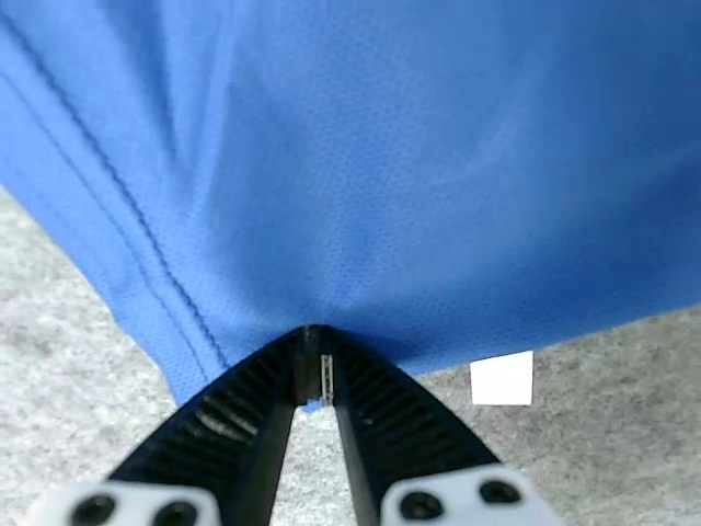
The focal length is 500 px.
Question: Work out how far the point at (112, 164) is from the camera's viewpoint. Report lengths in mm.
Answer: 98 millimetres

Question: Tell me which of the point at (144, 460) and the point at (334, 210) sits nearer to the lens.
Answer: the point at (144, 460)

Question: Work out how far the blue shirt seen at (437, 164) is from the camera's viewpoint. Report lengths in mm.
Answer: 100 millimetres

